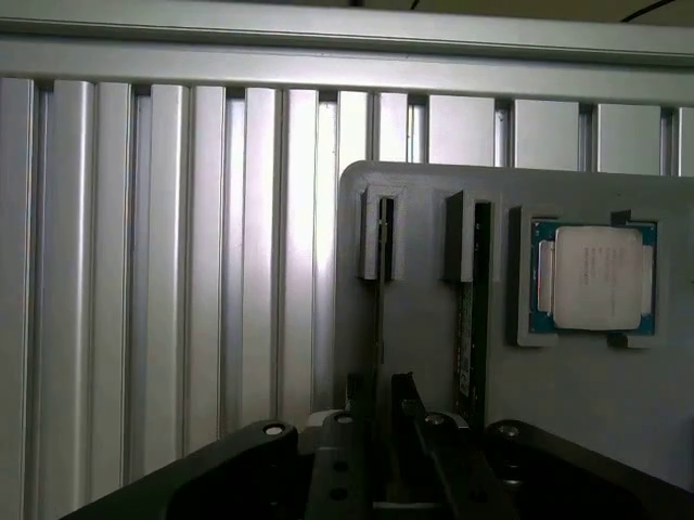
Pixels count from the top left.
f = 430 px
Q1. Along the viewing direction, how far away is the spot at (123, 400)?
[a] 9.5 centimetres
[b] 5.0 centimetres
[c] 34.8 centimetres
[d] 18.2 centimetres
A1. d

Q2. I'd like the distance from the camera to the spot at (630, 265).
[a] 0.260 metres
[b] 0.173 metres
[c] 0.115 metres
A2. b

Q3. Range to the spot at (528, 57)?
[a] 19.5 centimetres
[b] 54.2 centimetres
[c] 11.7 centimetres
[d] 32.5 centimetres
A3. a

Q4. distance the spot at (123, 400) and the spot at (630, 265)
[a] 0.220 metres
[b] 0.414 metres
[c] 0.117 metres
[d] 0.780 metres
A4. a

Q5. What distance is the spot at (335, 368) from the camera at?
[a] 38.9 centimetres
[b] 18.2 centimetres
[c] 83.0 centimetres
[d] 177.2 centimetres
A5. b

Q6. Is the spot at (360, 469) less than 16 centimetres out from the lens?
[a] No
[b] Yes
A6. b

